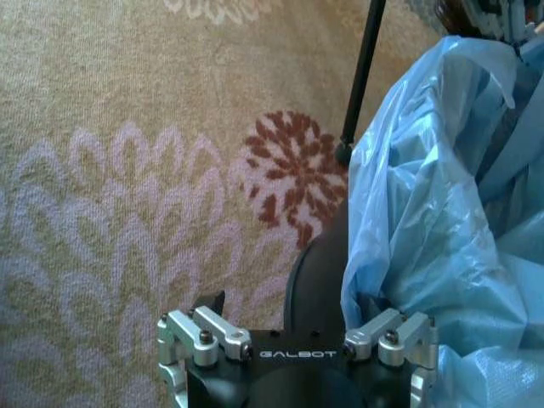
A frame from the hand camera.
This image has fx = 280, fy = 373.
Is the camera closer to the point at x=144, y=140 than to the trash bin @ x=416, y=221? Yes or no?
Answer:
No.
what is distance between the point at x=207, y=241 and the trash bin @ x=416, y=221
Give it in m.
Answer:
Close to 0.270 metres.
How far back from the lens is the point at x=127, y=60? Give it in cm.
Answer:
It's roughly 46.1 centimetres from the lens.
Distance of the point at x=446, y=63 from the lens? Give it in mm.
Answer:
I'd estimate 200 millimetres.
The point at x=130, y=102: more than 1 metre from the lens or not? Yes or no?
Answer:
No.
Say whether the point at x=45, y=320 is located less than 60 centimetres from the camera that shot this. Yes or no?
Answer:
Yes.
